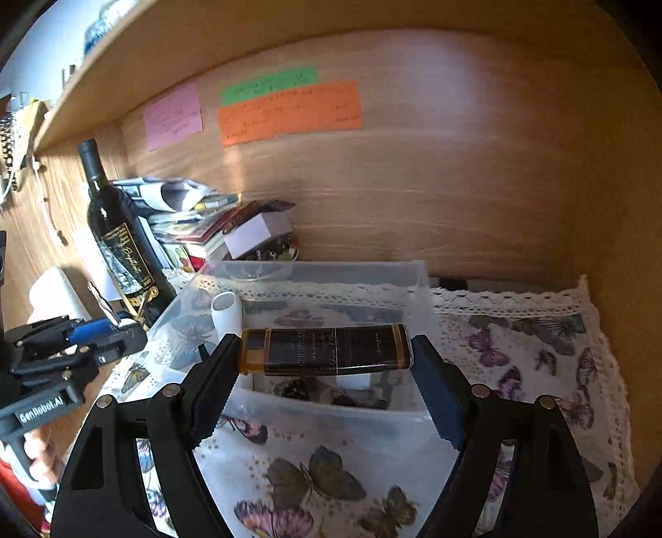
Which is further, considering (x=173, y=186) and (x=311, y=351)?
(x=173, y=186)

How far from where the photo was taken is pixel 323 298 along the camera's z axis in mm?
321

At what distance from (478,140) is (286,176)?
0.255m

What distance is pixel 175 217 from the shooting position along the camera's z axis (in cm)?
29.6

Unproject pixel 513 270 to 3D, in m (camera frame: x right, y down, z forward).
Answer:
(0.278, -0.006, 0.305)

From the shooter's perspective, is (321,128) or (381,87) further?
(321,128)

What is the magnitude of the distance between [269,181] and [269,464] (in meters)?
0.339

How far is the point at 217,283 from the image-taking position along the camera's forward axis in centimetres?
31.8

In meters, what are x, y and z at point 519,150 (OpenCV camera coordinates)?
(0.233, -0.150, 0.213)

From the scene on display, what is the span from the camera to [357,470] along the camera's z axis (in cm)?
15.4

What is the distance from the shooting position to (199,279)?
32.7 centimetres

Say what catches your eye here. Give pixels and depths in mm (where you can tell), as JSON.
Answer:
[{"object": "butterfly cloth", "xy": [517, 352], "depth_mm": 208}, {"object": "clear plastic bin", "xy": [331, 410]}, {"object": "dark lighter", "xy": [327, 350], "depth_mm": 108}]

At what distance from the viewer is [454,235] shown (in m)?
0.310

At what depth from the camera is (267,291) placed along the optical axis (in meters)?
0.318

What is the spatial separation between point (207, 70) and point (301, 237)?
11.80 inches

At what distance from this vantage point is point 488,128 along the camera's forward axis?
0.215 m

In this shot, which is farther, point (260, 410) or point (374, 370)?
point (260, 410)

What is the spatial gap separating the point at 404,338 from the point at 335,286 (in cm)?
20.7
